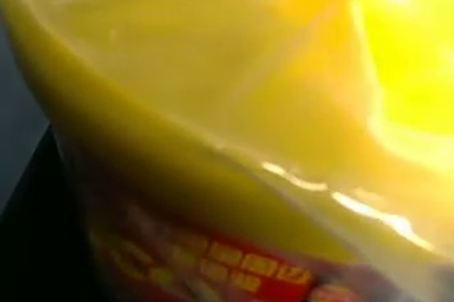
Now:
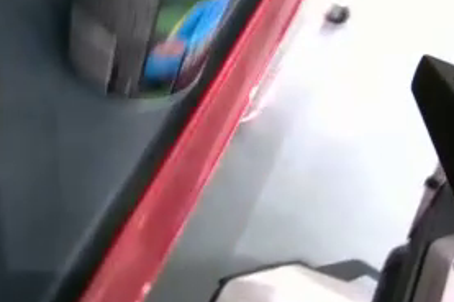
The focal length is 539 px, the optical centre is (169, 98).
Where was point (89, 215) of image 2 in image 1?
out of view
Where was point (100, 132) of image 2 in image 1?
out of view
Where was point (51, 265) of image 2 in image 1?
out of view
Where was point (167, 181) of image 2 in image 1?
out of view
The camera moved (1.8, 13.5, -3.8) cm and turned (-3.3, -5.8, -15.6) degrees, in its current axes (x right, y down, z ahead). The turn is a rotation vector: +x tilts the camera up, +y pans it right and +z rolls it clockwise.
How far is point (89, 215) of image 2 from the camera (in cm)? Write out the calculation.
Match in image 1: out of view, so can't triangulate
Estimated depth: about 21.2 cm
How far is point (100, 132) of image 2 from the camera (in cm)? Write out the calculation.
Match in image 1: out of view, so can't triangulate
Estimated depth: about 23.1 cm
